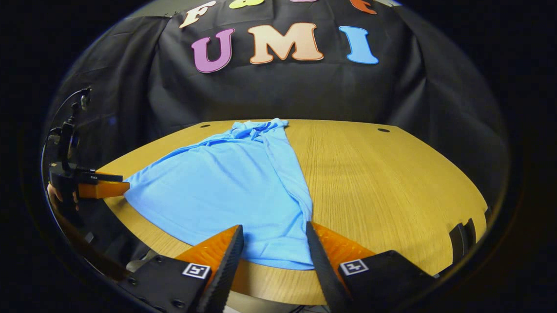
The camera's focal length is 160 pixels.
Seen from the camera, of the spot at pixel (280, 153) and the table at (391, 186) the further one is the spot at pixel (280, 153).
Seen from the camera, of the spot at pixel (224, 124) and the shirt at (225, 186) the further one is the spot at pixel (224, 124).
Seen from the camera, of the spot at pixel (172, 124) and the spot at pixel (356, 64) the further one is the spot at pixel (172, 124).
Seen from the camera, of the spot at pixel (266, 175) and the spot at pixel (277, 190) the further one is the spot at pixel (266, 175).
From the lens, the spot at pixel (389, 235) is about 118 mm away.
